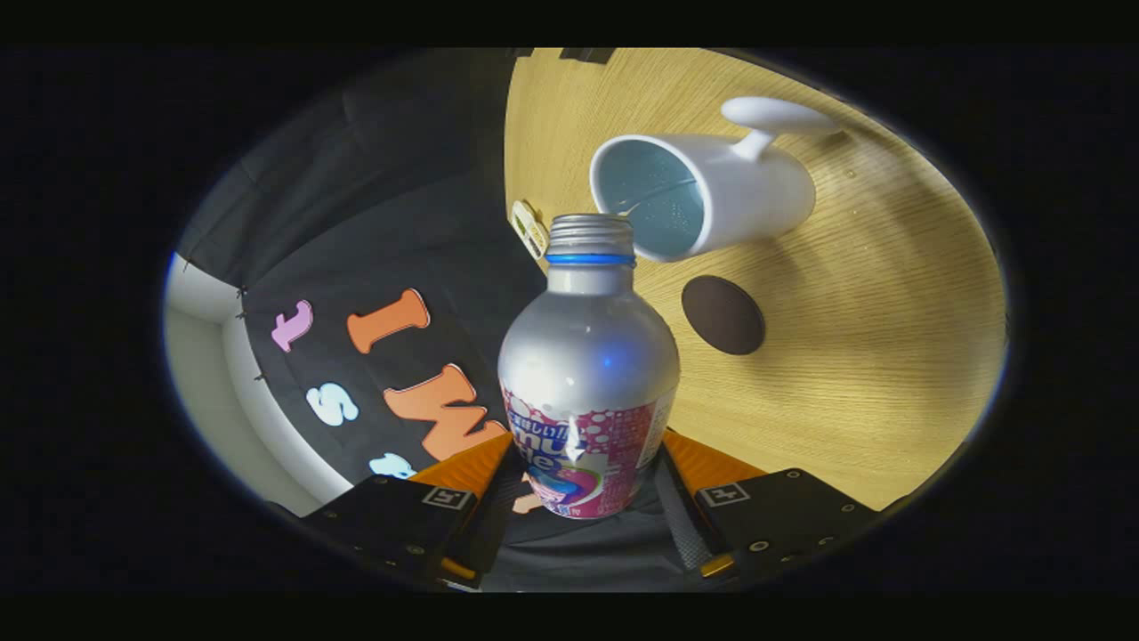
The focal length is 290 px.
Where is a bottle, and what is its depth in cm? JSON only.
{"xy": [587, 357], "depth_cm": 8.3}
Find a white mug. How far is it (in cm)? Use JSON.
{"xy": [709, 192], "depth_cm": 7.3}
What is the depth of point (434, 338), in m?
0.684
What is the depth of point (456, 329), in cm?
69.9
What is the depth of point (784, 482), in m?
0.065
